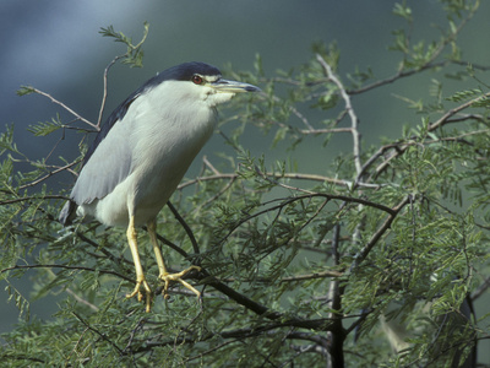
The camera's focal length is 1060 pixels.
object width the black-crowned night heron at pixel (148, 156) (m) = 0.13
